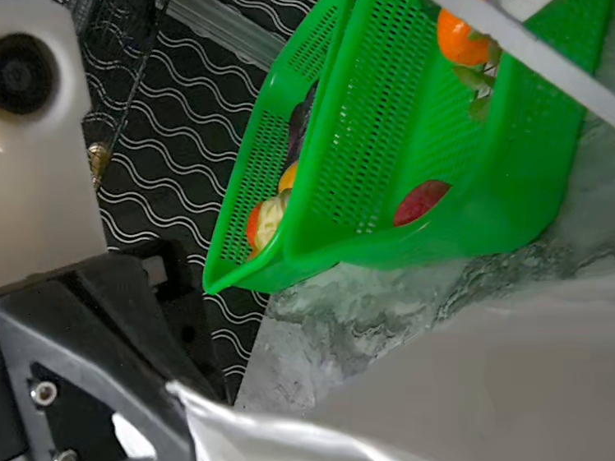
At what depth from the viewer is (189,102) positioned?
85.4 cm

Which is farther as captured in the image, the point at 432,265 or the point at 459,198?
the point at 432,265

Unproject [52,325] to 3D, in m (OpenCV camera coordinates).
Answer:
(-0.068, 0.023, 0.136)

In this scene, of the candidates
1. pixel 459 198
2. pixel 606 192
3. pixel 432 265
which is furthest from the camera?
pixel 432 265

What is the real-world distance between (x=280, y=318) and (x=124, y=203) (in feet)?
0.91

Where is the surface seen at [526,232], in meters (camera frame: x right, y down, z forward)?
(0.141, 0.004, 0.398)

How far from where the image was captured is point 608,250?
0.36 meters

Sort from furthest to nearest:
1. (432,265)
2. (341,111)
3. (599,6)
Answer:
(341,111) > (432,265) > (599,6)

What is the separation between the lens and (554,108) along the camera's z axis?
0.39 meters

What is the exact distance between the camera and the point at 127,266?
0.16 meters

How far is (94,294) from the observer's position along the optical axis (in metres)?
0.15

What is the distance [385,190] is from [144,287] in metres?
0.46

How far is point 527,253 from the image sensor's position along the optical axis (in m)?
0.41

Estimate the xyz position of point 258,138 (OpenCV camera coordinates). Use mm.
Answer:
(-82, -127, 865)

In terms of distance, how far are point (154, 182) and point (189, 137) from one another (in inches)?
3.45

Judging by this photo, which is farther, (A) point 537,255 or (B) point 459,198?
(A) point 537,255

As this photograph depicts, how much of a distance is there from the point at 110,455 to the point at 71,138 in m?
0.09

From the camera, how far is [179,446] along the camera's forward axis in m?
0.11

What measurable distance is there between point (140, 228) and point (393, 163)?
380 mm

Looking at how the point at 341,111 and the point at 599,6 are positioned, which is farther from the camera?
the point at 341,111

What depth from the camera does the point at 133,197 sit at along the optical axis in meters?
0.79

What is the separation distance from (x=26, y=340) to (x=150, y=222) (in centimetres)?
67.8

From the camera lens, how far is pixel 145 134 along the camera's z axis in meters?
0.81
